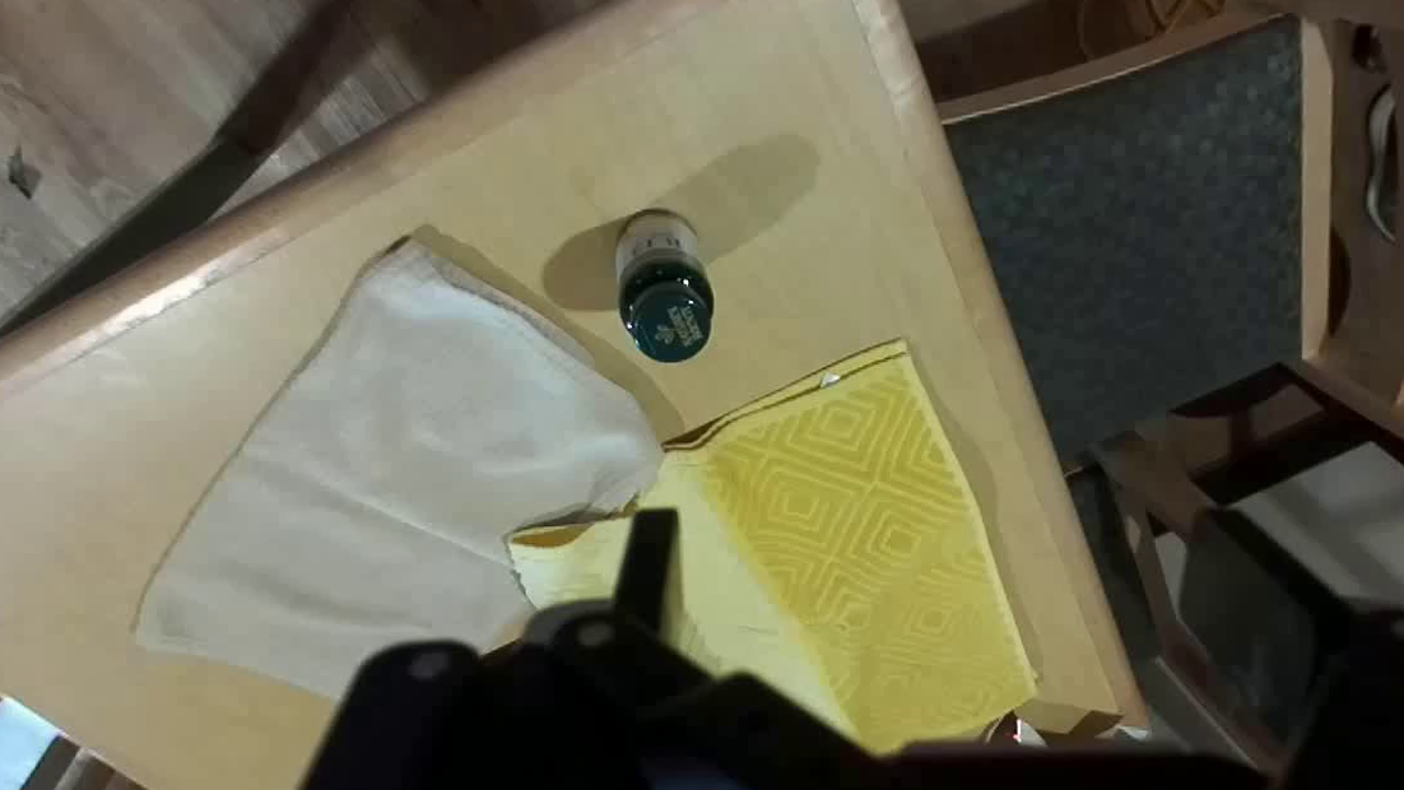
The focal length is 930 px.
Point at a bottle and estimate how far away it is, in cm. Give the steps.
Location: (664, 293)
Endpoints: (619, 289), (708, 282)
Span in the image = sqrt((708 - 619)^2 + (289 - 282)^2) = 89 px
Physical span: about 4.6 cm
Depth = focal length * physical span / span in the image = 930 * 4.6 / 89 = 48.1 cm
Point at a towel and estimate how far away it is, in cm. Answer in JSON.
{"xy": [840, 599], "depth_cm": 71.4}
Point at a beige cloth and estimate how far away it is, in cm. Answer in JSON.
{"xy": [444, 436], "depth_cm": 59.3}
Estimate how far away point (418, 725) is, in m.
0.096
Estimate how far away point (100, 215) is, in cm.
129.7
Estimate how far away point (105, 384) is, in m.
0.550
